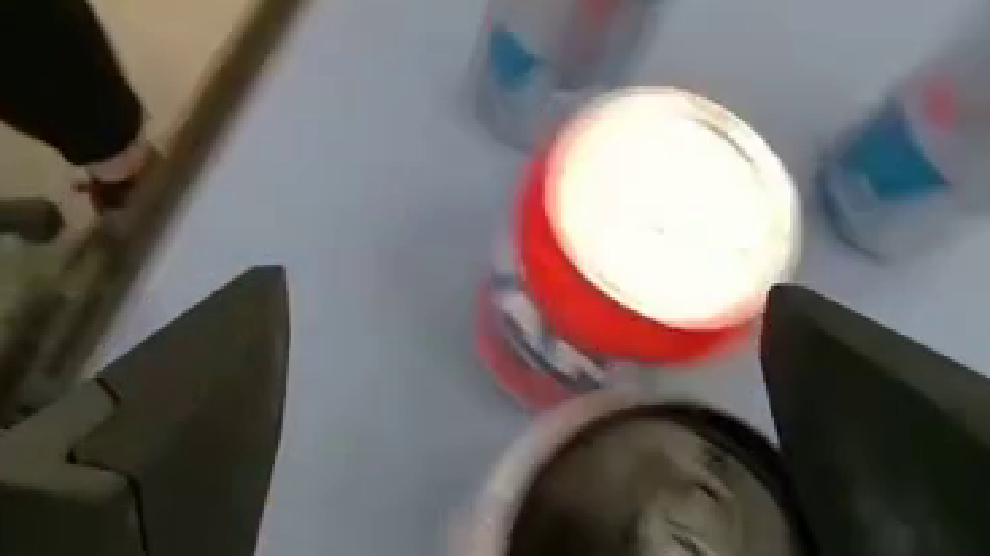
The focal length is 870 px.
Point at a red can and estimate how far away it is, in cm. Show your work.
Location: (648, 249)
Endpoints: (587, 106), (663, 362)
Span in pixels = sqrt((663 - 587)^2 + (362 - 106)^2) = 267 px
Actual span: about 5.9 cm
Distance = focal length * actual span / span in pixels = 870 * 5.9 / 267 = 19.2 cm
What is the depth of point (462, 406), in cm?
28.9
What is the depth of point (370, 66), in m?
0.34
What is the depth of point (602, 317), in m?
0.19
